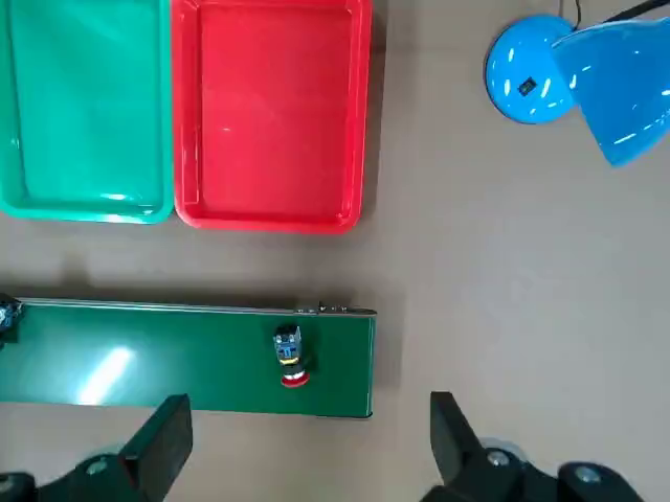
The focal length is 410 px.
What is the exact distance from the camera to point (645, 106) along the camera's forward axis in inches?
11.00

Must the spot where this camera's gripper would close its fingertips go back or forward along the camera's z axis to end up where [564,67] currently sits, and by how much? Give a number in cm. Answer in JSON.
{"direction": "forward", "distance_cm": 13.0}

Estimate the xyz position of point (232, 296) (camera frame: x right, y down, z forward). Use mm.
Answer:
(-159, 67, 625)

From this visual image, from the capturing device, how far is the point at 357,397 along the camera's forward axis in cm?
57.4

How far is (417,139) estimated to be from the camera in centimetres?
57.9

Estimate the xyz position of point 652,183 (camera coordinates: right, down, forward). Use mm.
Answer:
(458, -101, 582)

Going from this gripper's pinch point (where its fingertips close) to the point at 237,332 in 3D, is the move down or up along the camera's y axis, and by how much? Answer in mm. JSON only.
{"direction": "down", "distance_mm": 55}

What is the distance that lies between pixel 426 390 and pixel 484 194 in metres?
0.319

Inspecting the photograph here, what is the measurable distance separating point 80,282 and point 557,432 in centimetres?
79.8

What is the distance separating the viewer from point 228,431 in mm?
665

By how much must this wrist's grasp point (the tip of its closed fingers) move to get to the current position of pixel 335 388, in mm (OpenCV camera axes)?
(7, 137, 417)

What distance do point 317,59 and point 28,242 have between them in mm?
516

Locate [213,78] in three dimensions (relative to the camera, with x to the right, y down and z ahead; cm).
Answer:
(-17.4, -24.6, 56.8)

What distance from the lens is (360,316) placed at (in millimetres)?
556

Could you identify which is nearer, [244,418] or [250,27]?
[250,27]

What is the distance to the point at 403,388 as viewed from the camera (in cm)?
64.6

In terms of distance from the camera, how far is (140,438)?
110mm

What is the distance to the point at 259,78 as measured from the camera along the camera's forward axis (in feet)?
1.861

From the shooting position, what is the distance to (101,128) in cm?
58.3

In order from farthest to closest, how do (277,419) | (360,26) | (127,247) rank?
(277,419) → (127,247) → (360,26)

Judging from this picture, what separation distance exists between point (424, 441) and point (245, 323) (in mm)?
358

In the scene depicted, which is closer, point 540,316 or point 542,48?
point 542,48

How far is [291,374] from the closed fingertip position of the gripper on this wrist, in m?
0.404

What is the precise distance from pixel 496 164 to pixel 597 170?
146 mm

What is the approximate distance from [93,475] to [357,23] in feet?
1.876

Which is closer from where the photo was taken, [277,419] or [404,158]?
[404,158]

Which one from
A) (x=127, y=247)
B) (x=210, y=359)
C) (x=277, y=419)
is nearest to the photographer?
(x=210, y=359)
